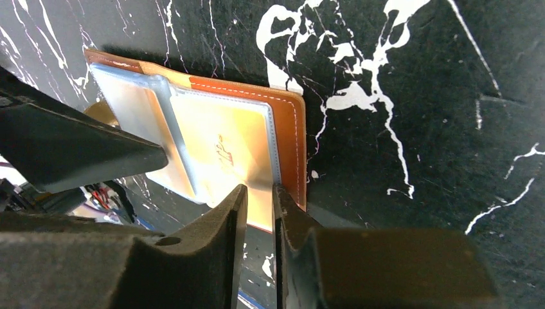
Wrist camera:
<question>Estimate the left/right move needed to align the gripper with the tan credit card located at (x=225, y=125). In centimeters, please.</question>
<answer>1.5 cm left</answer>
<question>How far does the arm still need to advance before the fingertips are even with the tan credit card located at (x=225, y=125)? In centimeters, please.</question>
<answer>1.8 cm</answer>
